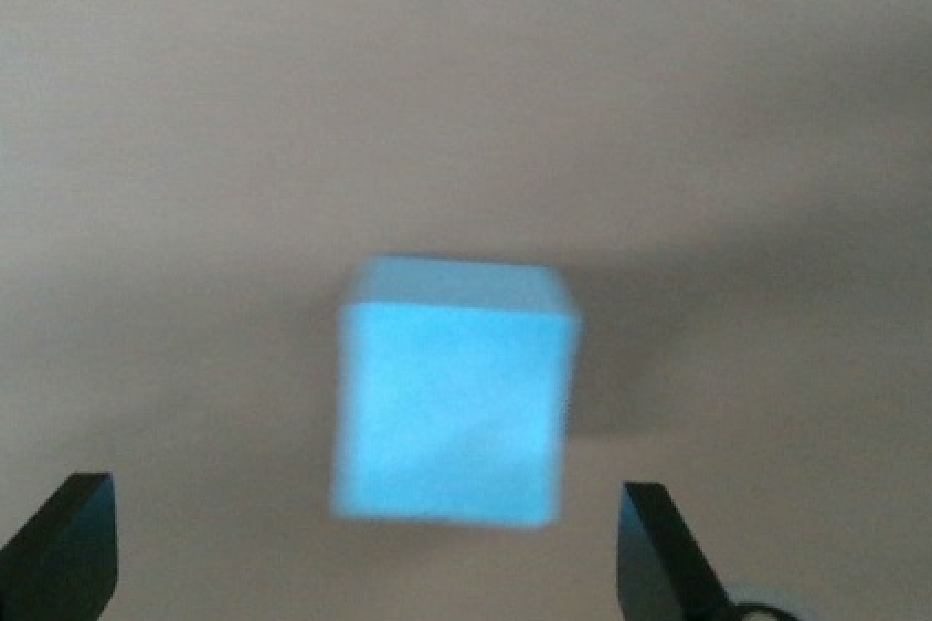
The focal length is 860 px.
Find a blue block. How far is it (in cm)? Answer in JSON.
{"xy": [453, 392], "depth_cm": 22.9}
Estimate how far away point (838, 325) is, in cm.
28.0
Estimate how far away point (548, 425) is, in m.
0.230
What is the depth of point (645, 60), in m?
0.269
